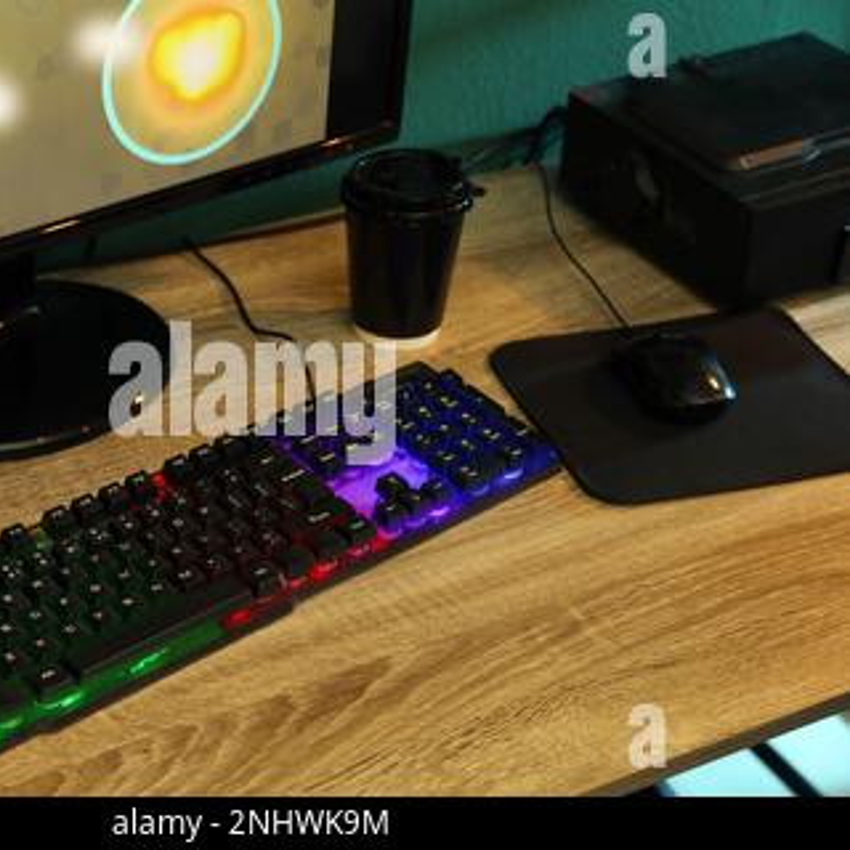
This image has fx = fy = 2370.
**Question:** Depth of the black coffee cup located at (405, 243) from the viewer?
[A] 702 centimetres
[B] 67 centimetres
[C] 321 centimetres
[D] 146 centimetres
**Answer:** D

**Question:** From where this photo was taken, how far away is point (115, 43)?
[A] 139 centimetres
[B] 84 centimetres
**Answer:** A

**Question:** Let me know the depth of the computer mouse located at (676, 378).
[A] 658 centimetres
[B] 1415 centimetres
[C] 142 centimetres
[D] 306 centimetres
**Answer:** C

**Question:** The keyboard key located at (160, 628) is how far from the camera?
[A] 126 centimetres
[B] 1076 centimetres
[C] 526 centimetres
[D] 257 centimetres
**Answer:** A

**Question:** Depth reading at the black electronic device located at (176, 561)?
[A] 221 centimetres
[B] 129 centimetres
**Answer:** B

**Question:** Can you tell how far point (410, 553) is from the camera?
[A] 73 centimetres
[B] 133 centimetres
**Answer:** B

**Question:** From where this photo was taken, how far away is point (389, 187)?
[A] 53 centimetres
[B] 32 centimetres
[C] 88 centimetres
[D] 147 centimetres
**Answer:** D

